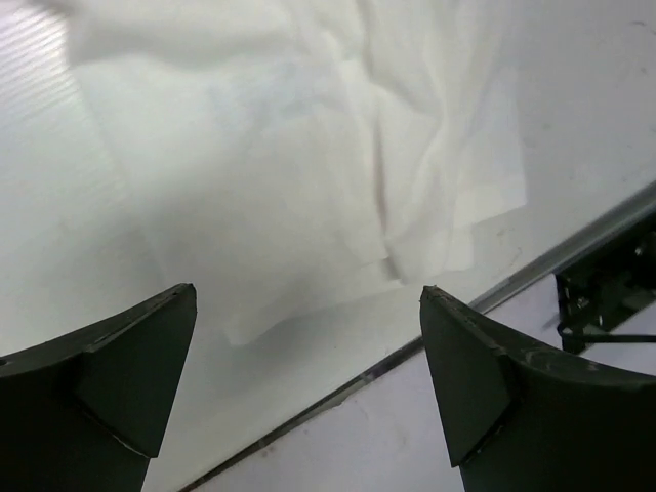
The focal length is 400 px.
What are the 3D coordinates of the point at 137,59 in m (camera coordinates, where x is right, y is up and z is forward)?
(-0.090, 0.094, 0.196)

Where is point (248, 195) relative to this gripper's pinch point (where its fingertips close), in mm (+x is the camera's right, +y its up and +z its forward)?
(-37, 49, 89)

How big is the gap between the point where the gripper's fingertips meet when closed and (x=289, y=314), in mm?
129

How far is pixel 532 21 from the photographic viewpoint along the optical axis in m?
0.27

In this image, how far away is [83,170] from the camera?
0.669ft

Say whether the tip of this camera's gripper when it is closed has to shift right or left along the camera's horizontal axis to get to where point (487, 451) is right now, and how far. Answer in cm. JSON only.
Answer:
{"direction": "right", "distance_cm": 4.2}

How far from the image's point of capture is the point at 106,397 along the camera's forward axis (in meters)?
0.09

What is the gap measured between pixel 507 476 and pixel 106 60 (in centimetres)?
22.6

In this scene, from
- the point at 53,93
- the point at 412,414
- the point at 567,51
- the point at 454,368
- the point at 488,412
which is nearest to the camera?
the point at 488,412

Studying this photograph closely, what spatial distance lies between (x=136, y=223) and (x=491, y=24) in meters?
0.25

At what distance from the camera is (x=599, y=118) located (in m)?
0.31

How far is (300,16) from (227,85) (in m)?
0.06

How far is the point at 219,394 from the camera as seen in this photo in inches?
10.87

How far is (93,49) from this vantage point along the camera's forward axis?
189mm

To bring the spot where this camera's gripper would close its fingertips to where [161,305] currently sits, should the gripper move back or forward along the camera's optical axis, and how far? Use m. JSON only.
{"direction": "back", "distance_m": 0.030}

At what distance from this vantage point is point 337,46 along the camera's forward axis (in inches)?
8.97

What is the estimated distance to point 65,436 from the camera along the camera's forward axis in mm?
76

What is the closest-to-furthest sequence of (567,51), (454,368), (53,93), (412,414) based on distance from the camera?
1. (454,368)
2. (53,93)
3. (567,51)
4. (412,414)

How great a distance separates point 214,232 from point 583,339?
1.227 feet

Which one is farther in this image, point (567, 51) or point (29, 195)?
point (567, 51)

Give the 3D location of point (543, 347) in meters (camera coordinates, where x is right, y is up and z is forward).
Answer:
(0.049, -0.022, 0.088)

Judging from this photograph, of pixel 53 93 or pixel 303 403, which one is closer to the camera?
pixel 53 93

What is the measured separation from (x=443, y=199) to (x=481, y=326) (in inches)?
7.91

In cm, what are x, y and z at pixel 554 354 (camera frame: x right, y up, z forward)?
(4.9, -2.2, 8.4)

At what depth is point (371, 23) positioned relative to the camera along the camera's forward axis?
0.23 m

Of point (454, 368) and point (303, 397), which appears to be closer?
point (454, 368)

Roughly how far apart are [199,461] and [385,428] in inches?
6.00
